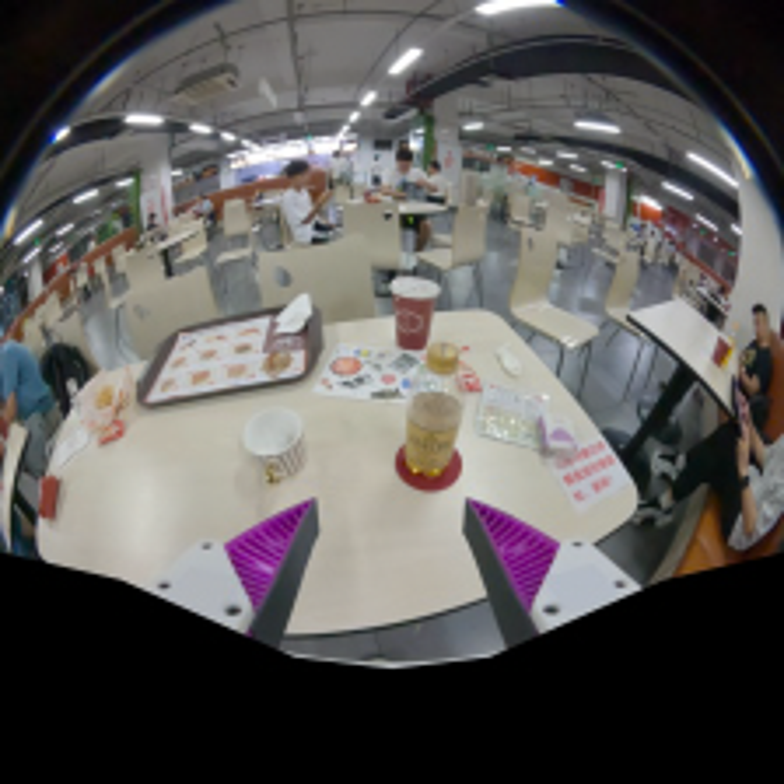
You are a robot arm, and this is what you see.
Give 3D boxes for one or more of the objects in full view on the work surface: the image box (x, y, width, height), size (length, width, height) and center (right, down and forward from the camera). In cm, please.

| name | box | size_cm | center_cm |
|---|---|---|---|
| white paper cup | [242, 410, 62, 70] | [8.4, 8.1, 5.8] | [-15.3, 7.3, 37.8] |

